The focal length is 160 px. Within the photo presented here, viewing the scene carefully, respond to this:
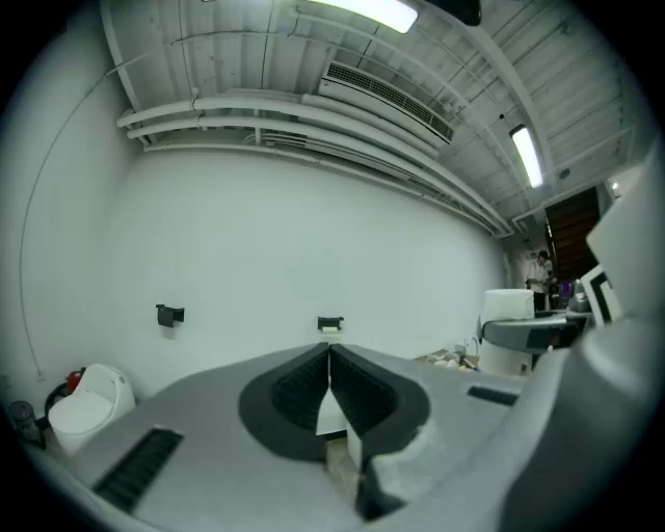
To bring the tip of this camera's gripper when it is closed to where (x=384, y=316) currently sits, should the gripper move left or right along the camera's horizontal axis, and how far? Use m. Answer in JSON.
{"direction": "right", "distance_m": 0.443}

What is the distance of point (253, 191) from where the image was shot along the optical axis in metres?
1.12

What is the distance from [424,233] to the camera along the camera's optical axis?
1.69m

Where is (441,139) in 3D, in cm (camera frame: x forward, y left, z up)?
(105.8, -101.2, 118.4)

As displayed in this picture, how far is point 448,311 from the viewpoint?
1598mm

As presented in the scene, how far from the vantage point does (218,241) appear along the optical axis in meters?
0.98

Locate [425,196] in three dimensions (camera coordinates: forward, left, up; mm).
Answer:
(1686, -1143, 854)

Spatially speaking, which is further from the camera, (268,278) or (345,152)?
(345,152)

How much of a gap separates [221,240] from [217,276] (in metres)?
0.26

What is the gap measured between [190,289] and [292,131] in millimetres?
1400

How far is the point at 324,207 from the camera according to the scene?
1307 millimetres

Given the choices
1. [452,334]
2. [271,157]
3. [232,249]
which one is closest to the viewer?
[232,249]

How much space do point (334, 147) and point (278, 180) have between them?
0.59m

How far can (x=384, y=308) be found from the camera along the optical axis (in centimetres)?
130.4

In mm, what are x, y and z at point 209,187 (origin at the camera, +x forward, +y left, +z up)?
(1008, 1008, 641)

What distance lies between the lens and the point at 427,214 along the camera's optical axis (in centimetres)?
179.5

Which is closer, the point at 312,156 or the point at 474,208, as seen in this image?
the point at 312,156

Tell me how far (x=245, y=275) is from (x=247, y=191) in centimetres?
68.5

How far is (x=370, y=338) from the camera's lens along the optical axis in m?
1.20

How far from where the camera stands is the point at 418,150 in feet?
3.88

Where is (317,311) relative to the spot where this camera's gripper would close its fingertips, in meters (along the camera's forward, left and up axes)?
(1.001, 0.121, -0.277)

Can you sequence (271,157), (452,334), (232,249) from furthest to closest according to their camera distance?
1. (452,334)
2. (271,157)
3. (232,249)

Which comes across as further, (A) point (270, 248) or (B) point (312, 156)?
(B) point (312, 156)

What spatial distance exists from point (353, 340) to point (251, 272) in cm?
91.2

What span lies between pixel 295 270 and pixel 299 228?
34.1 cm

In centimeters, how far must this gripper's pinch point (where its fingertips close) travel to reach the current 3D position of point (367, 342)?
124.9

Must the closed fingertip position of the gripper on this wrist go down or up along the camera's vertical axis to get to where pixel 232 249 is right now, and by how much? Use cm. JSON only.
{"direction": "up", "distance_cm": 16.7}
